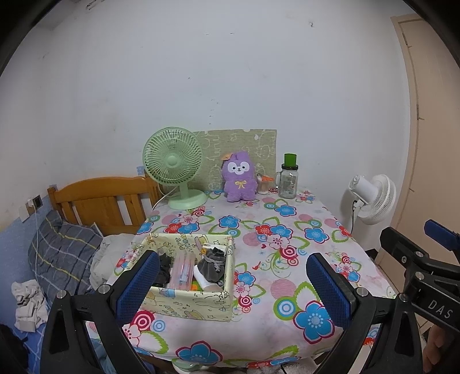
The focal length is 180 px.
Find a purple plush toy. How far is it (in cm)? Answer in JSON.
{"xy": [240, 186], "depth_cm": 70.9}
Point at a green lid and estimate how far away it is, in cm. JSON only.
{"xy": [289, 157], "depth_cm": 67.0}
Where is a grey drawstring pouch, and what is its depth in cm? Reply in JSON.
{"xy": [211, 266], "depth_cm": 30.4}
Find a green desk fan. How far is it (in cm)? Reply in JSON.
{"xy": [173, 152], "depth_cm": 55.2}
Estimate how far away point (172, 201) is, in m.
0.71
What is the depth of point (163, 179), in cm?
59.7
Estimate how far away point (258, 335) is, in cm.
24.3
